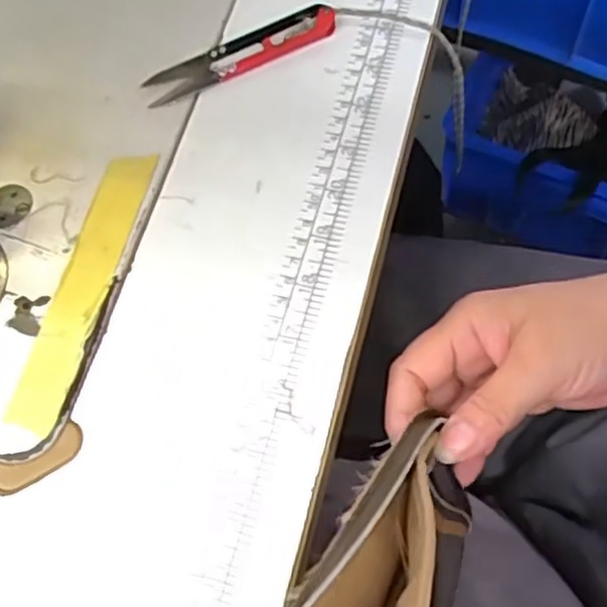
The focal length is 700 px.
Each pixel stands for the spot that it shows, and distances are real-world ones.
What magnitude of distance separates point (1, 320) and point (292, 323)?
0.136 metres

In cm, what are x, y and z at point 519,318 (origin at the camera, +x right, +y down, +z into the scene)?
(9.4, 0.6, 31.0)

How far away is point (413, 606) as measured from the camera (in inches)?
8.97

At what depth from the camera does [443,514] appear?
1.009 feet

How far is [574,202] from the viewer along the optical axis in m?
0.792

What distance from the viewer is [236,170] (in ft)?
1.114

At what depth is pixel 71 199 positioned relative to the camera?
343 mm

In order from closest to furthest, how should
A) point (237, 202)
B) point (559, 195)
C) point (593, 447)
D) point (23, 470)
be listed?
point (23, 470), point (237, 202), point (593, 447), point (559, 195)

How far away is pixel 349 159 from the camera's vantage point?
341mm

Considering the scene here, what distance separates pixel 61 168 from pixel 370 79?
163 millimetres

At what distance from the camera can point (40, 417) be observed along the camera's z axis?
0.306 meters

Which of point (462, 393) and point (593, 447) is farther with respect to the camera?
point (593, 447)

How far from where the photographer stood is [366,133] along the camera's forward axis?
0.347 meters

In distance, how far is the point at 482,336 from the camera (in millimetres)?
319

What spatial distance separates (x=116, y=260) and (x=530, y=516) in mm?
285

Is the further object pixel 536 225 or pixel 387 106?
pixel 536 225

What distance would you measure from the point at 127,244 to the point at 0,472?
11.5 centimetres

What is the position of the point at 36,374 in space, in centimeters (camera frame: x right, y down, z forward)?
(-11.9, 3.2, 31.4)

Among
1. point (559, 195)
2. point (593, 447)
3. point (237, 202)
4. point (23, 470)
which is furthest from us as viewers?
point (559, 195)

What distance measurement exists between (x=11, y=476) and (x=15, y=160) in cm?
15.9

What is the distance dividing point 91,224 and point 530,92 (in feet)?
2.584

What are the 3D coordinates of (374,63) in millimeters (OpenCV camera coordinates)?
(37, -124, 360)

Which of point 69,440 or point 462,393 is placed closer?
point 69,440
